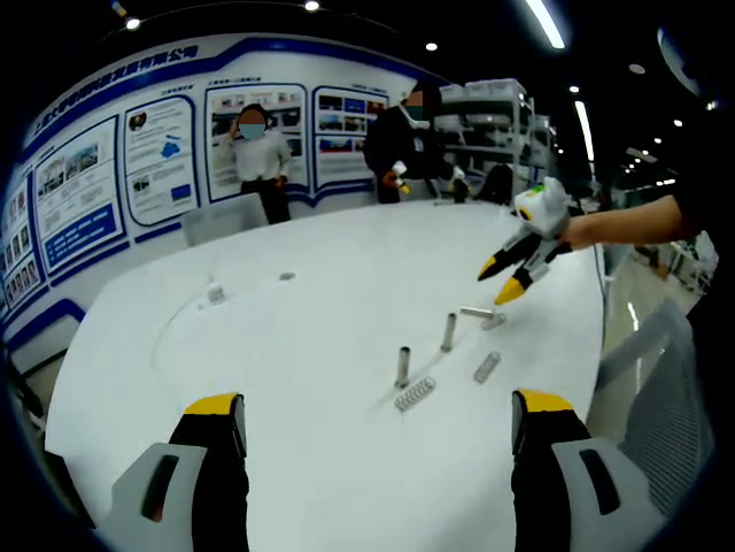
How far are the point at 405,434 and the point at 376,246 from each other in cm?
55.7

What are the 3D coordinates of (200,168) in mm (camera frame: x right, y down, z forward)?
(-1406, -915, 1440)

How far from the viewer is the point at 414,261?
23.62 inches

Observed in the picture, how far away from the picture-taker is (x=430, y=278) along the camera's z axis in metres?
0.515

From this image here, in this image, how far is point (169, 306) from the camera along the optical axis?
0.407m

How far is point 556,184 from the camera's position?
0.805 ft

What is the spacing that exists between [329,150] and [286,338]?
226.0cm

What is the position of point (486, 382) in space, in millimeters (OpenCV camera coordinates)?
(141, 126, 265)

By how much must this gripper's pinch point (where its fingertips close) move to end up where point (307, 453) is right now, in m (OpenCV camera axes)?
(-0.069, 0.109, 0.073)

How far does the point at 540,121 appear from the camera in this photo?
2.017 m

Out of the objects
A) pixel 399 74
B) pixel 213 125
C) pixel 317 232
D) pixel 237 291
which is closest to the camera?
pixel 237 291

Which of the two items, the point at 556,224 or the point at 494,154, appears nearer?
the point at 556,224

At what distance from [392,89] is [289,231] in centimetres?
247.3

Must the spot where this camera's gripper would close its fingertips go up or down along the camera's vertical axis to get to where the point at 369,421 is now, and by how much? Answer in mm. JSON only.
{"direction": "down", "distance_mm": 88}

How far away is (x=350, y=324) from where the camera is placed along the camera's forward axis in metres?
0.380

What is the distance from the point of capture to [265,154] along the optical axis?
4.810 feet

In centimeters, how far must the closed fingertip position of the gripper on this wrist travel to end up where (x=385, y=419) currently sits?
14.4

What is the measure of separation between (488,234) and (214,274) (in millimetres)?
928

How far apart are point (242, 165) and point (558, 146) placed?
4.941 m

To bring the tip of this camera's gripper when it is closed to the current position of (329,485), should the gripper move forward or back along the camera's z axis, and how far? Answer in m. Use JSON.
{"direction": "forward", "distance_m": 0.044}

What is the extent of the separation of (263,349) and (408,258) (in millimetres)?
418

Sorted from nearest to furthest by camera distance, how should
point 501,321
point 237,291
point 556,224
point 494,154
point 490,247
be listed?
point 556,224
point 501,321
point 237,291
point 490,247
point 494,154

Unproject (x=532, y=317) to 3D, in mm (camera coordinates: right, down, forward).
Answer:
(288, 66, 375)

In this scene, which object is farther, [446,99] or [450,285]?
[446,99]

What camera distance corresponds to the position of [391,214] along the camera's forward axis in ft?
3.634

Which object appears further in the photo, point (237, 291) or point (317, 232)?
point (317, 232)

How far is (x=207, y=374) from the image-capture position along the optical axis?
0.265m
